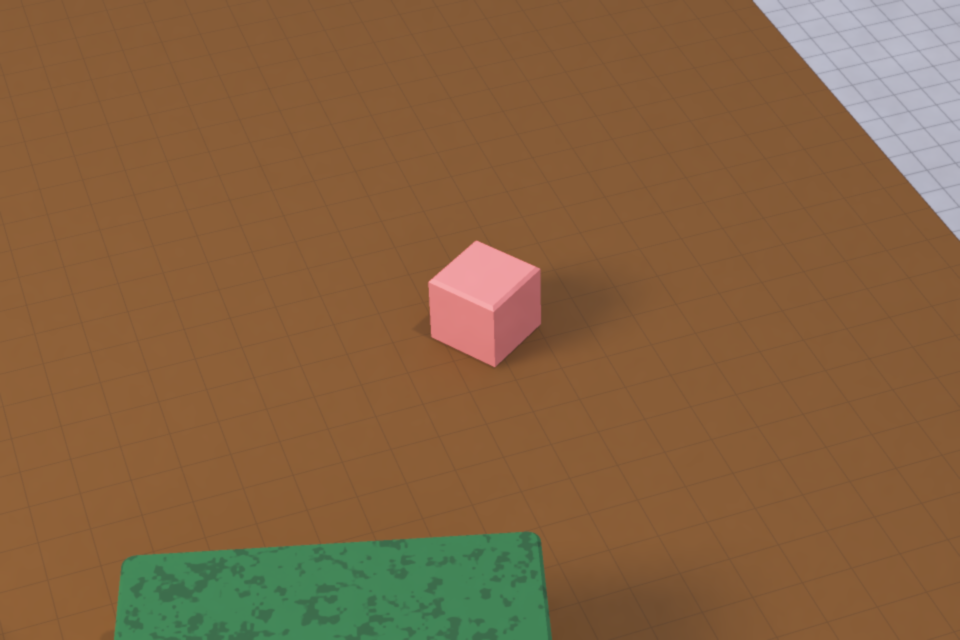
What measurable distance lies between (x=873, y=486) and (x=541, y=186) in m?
0.17

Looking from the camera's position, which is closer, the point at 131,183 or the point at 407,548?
the point at 407,548

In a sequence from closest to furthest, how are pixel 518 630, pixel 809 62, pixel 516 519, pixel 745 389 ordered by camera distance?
pixel 518 630
pixel 516 519
pixel 745 389
pixel 809 62

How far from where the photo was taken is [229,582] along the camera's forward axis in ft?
1.64

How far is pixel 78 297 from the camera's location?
0.64 metres

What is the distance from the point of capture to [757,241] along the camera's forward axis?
65.0 centimetres

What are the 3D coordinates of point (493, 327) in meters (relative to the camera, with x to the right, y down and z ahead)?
(0.004, 0.002, 0.596)

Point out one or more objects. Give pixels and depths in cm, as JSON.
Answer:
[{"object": "cube", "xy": [485, 303], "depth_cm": 59.4}]

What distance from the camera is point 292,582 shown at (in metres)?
0.50

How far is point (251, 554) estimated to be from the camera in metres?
0.51

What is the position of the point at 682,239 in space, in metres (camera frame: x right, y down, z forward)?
(0.065, -0.026, 0.652)

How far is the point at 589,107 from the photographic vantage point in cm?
70.9

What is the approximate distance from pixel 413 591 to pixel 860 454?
151mm

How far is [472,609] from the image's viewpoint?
49.2cm

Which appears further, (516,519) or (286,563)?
(516,519)

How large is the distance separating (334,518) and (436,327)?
78 mm

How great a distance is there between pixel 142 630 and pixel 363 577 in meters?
0.06

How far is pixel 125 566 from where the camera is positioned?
1.657 ft
